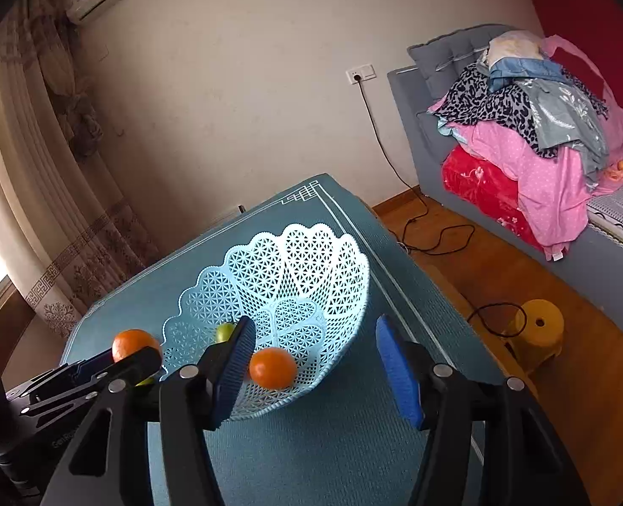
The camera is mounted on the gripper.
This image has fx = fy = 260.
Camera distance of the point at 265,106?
It's 1256 mm away.
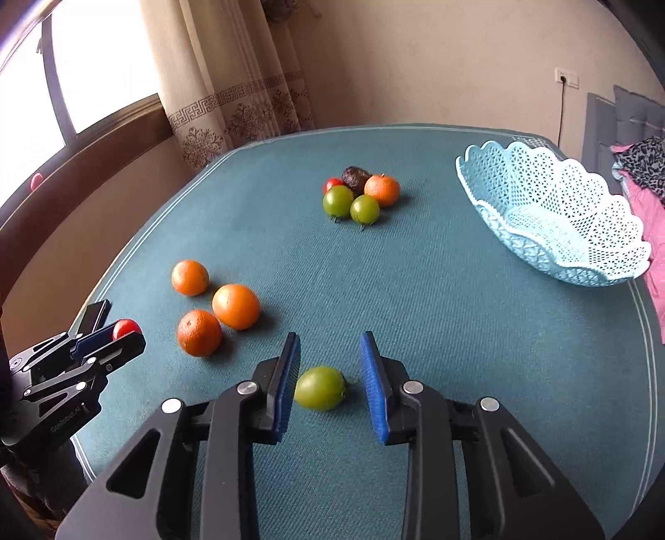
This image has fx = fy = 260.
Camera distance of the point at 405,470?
It's 112 mm away.
